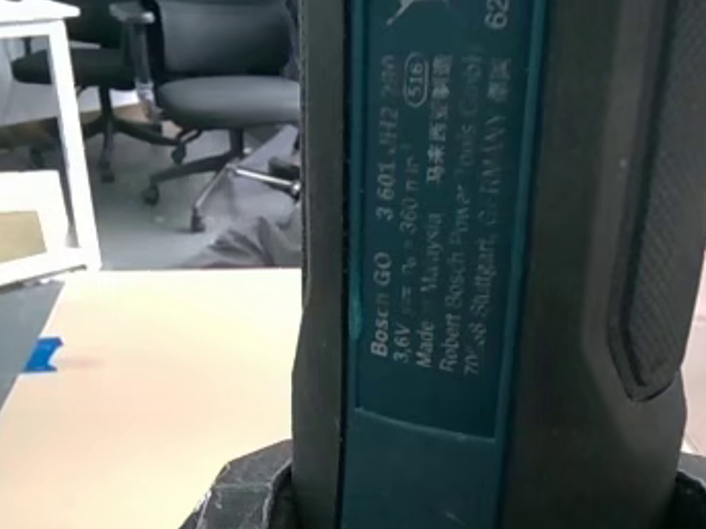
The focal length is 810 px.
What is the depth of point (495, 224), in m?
0.059
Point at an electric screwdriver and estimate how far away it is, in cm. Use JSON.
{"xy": [528, 46], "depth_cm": 5.5}
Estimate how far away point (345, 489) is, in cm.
7.0
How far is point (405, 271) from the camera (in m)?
0.061
